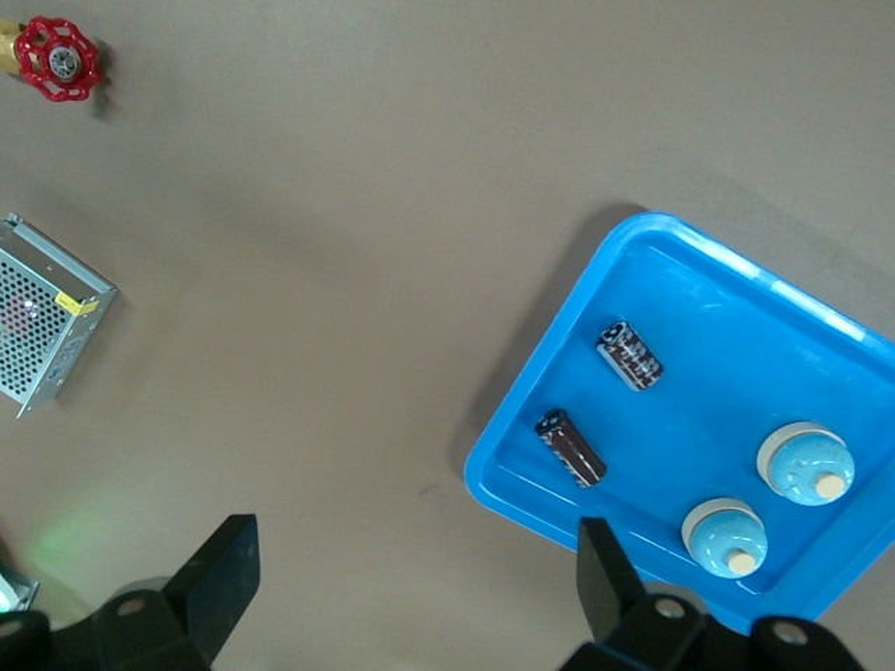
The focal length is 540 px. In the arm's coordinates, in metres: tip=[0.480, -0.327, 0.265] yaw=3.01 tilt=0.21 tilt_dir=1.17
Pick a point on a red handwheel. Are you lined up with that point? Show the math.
Red handwheel: pixel (58, 59)
Spot straight below the gripper: (457, 321)
Offset right in the picture ≈ -0.258 m
Offset up in the picture ≈ 0.189 m
Picture right, in the arm's axes = (cos(yaw), sin(yaw)) = (cos(3.01), sin(3.01)) = (-0.991, 0.131)
Picture up, in the arm's axes = (-sin(yaw), cos(yaw)) = (-0.131, -0.991)
Move = offset right × picture right + offset up × picture up = -0.258 × (-0.991, 0.131) + 0.189 × (-0.131, -0.991) = (0.231, -0.221) m
Goal = tip + move = (0.480, -0.327) + (0.231, -0.221) = (0.711, -0.548) m
Distance to move = √(0.231² + (-0.221)²) = 0.320 m
Lined up (within 0.02 m)? 0.320 ≥ 0.02, so no
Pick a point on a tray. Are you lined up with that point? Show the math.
Tray: pixel (757, 357)
Spot straight below the gripper: (457, 321)
Offset right in the picture ≈ 0.232 m
Offset up in the picture ≈ -0.028 m
Picture right, in the arm's axes = (cos(yaw), sin(yaw)) = (cos(3.01), sin(3.01)) = (-0.991, 0.131)
Picture up, in the arm's axes = (-sin(yaw), cos(yaw)) = (-0.131, -0.991)
Move = offset right × picture right + offset up × picture up = 0.232 × (-0.991, 0.131) + (-0.028) × (-0.131, -0.991) = (-0.226, 0.058) m
Goal = tip + move = (0.480, -0.327) + (-0.226, 0.058) = (0.254, -0.269) m
Distance to move = √((-0.226)² + 0.058²) = 0.233 m
Lined up (within 0.02 m)? 0.233 ≥ 0.02, so no
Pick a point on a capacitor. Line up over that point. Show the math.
Capacitor: pixel (557, 432)
Spot straight below the gripper: (457, 321)
Offset right in the picture ≈ 0.077 m
Offset up in the picture ≈ -0.082 m
Picture right, in the arm's axes = (cos(yaw), sin(yaw)) = (cos(3.01), sin(3.01)) = (-0.991, 0.131)
Picture up, in the arm's axes = (-sin(yaw), cos(yaw)) = (-0.131, -0.991)
Move = offset right × picture right + offset up × picture up = 0.077 × (-0.991, 0.131) + (-0.082) × (-0.131, -0.991) = (-0.066, 0.091) m
Goal = tip + move = (0.480, -0.327) + (-0.066, 0.091) = (0.414, -0.236) m
Distance to move = √((-0.066)² + 0.091²) = 0.112 m
Lined up to begin with (within 0.02 m)? 0.112 ≥ 0.02, so no
